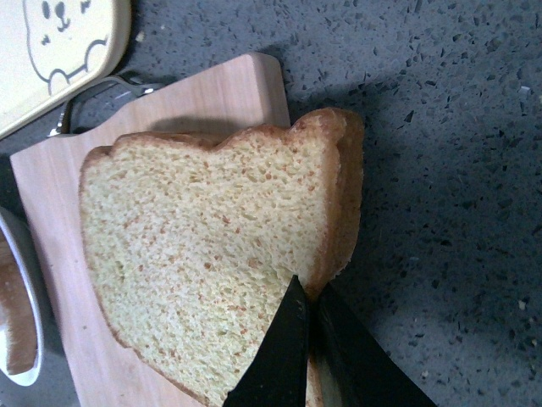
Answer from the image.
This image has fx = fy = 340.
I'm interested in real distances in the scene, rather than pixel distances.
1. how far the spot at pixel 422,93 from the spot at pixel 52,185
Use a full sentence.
Measured point to point, the spot at pixel 422,93 and the spot at pixel 52,185 are 22.4 centimetres apart.
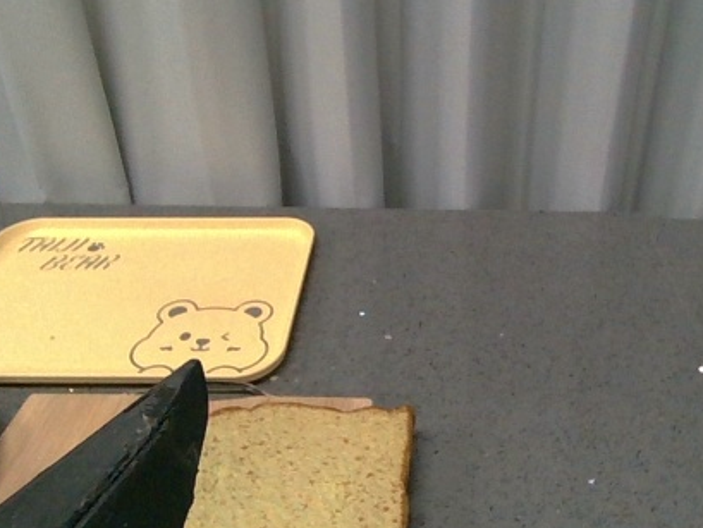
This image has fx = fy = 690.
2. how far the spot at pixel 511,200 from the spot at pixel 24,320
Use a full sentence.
Measured point to point, the spot at pixel 511,200 and the spot at pixel 24,320 are 48.6 centimetres apart.
